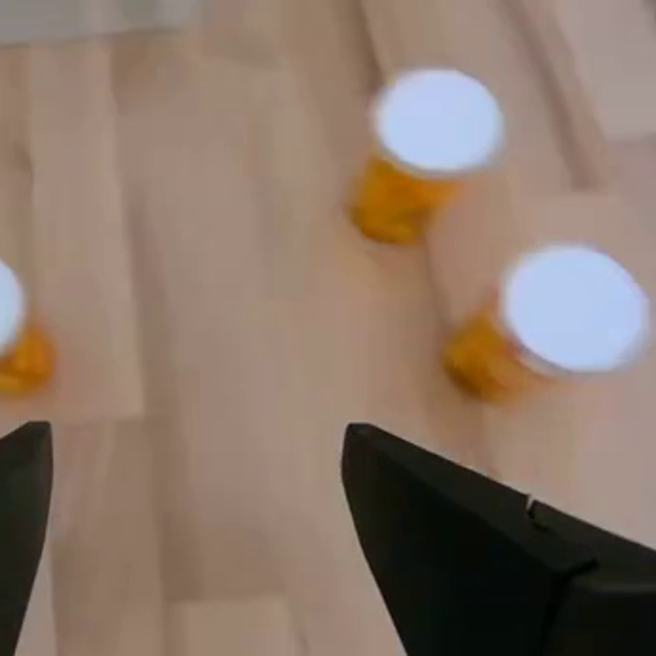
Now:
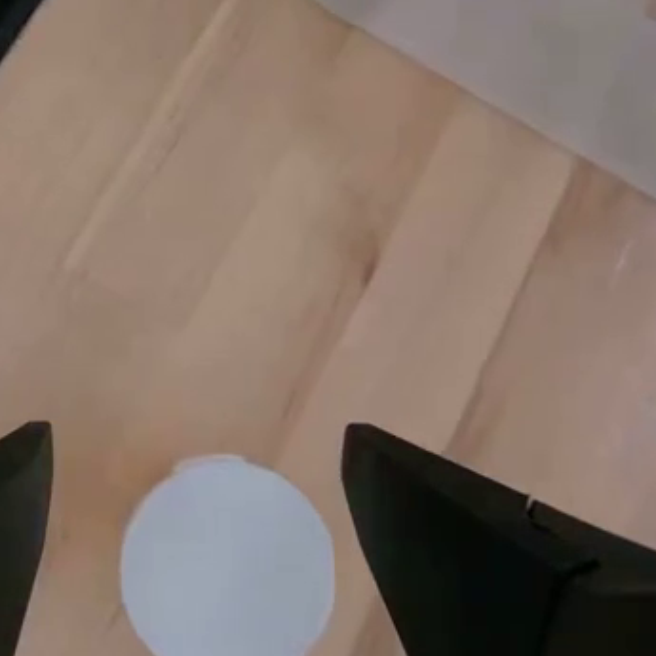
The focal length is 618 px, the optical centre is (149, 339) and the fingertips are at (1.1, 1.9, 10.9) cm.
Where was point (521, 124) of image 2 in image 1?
[66, 38]
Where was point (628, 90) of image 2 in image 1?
out of view
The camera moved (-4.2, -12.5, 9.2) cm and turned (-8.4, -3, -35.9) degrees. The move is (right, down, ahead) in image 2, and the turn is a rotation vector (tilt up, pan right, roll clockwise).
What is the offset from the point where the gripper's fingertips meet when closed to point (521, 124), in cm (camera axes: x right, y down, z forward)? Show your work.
Match in image 1: (66, 38)
Lens distortion: small
With the camera's turn undone = (66, 38) rotated by (8.4, 3, 35.9) degrees = (329, -59)
Disparity in x = 329 − 521 = -192 px
Pixels from centre = 329 − 149 = 180 px
Depth = (focal length × move right − pixels from centre × move ahead) / disparity = (618 × (-4.2) − 180 × 9.2) / (-192) = (-2595.6 − 1656) / (-192) = -4251.6 / (-192) = 22.1 cm
Right of the camera ≈ 13.5 cm
Down from the camera ≈ -7.8 cm
From the fingertips = (right, down, depth) − fingertips = (13.5, -7.8, 22.1) − (1.1, 1.9, 10.9) = (12.4, -9.7, 11.2) cm
Is that point where the fingertips would close? no
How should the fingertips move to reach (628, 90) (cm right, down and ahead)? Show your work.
Match in image 1: out of view, so can't triangulate
Depth by eye ≈ 19.1 cm
Right of the camera ≈ 15.0 cm
Down from the camera ≈ -7.8 cm
From the fingertips = (right, down, depth) − fingertips = (15.0, -7.8, 19.1) − (1.1, 1.9, 10.9) = (13.9, -9.7, 8.2) cm
Is that point where the fingertips would close? no
